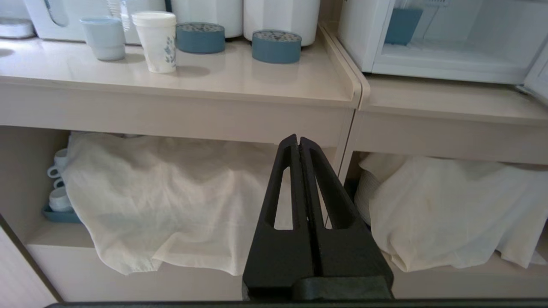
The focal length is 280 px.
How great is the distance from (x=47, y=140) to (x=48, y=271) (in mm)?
396

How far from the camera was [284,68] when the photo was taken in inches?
24.48

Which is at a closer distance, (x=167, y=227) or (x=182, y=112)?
(x=182, y=112)

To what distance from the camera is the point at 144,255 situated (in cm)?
77.5

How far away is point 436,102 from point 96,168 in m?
0.855

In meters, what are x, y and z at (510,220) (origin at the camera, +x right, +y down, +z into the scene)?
(0.664, 0.184, 0.780)

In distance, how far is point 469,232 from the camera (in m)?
0.779

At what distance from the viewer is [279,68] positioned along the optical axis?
0.620 metres

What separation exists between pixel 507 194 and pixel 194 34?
0.898 m

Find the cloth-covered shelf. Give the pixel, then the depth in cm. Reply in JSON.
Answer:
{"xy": [171, 196], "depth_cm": 76.8}

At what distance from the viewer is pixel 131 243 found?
78.8 centimetres

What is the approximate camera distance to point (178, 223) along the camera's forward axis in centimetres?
79.9

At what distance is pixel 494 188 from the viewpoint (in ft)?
2.403

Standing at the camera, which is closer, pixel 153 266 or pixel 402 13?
pixel 402 13

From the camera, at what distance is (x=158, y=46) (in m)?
0.515

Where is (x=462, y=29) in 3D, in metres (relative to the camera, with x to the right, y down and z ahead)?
(0.499, -0.336, 0.739)

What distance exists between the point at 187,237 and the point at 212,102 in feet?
1.487

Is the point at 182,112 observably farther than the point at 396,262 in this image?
No
